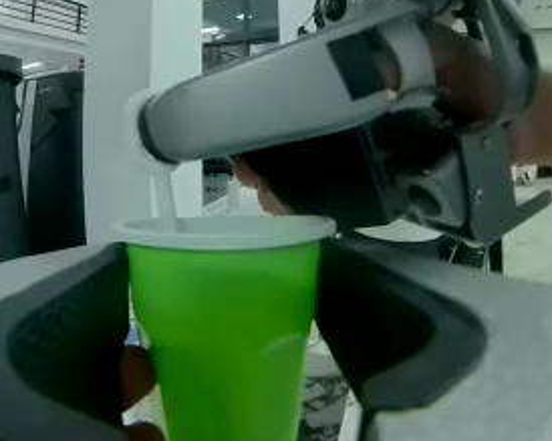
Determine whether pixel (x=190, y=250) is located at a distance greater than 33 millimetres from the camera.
Yep.
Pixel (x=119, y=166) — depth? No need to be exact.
633 millimetres.
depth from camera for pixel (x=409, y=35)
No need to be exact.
92 millimetres.
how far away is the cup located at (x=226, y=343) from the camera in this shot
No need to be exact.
85 millimetres.
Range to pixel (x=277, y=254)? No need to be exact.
81 millimetres.
